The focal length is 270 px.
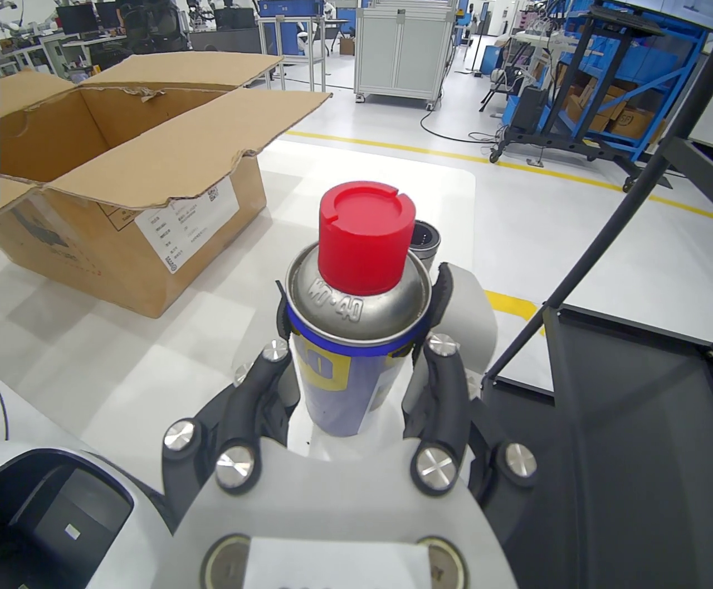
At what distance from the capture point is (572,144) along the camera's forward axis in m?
2.018

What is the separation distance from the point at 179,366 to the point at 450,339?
0.261 m

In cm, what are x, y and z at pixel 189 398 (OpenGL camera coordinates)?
(-14.1, -10.2, -23.0)

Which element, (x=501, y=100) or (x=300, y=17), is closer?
(x=300, y=17)

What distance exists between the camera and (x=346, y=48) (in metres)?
4.770

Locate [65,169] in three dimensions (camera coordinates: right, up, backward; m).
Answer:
(-0.440, 0.176, -0.380)

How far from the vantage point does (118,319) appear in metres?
0.280

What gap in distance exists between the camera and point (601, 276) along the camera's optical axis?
1201mm

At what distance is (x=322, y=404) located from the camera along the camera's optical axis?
0.144 metres

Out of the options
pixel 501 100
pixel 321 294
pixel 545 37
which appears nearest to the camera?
pixel 321 294

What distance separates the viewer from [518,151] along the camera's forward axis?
7.087 feet

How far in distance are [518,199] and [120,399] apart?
2024 millimetres

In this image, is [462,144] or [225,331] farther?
[462,144]

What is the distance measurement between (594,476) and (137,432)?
0.567 m

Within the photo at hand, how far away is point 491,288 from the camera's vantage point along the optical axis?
45.21 inches

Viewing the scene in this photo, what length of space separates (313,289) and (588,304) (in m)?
1.455

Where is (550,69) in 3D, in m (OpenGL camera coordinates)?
(1.678, 1.768, -2.002)

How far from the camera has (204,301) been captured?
11.74 inches

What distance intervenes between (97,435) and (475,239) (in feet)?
4.928

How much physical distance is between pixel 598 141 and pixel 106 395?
331.1cm

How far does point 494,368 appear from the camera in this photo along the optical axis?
77.2cm

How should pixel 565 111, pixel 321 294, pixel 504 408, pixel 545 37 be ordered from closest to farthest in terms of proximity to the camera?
1. pixel 321 294
2. pixel 504 408
3. pixel 545 37
4. pixel 565 111

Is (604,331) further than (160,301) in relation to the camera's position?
Yes
